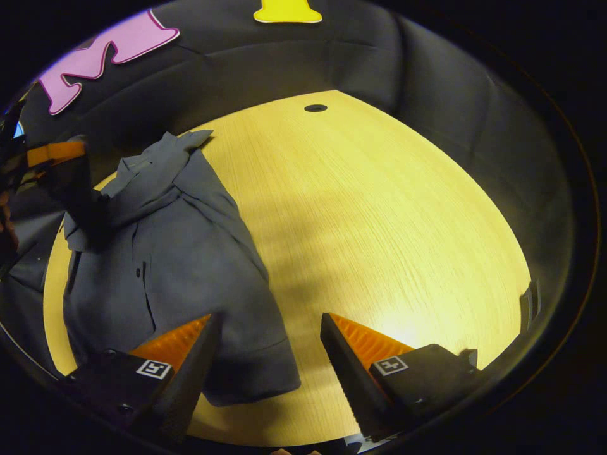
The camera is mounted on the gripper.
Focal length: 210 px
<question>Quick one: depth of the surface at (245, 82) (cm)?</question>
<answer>37 cm</answer>
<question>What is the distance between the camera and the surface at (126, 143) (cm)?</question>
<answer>35 cm</answer>
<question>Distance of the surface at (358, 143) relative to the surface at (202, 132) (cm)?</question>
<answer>33 cm</answer>
